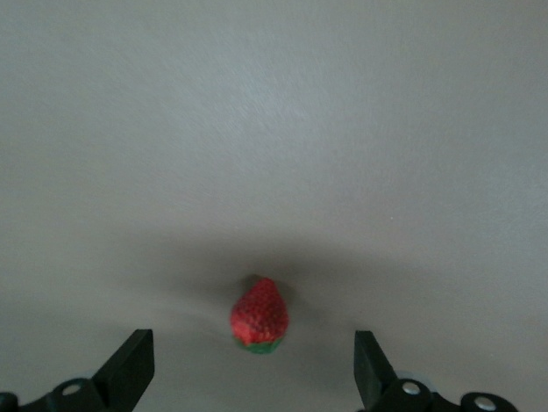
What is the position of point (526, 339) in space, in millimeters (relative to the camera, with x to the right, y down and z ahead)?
(153, 81, 202)

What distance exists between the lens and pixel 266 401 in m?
0.203

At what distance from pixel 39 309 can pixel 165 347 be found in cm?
7.7

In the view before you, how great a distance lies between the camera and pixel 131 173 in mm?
193

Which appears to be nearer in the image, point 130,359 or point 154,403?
point 130,359

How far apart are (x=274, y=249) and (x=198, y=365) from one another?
8.3 cm

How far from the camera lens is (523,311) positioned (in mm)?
201

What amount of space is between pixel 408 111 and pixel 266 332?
0.144m

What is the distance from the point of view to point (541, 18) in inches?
7.43

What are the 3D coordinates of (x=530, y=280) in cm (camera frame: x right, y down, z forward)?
(15.3, 4.4, 19.9)

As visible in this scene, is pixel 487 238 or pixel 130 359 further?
pixel 487 238

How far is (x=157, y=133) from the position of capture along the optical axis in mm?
192

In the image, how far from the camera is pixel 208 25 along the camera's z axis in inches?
7.39

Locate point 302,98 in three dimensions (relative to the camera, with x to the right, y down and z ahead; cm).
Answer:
(1.6, -6.0, 19.1)

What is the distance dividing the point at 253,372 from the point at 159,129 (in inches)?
6.00

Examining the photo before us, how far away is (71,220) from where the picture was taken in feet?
0.639

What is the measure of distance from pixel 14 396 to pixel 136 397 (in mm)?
44

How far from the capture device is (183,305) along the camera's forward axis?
0.199m

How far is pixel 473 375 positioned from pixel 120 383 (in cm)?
19.9

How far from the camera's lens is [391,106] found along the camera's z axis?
7.54 inches
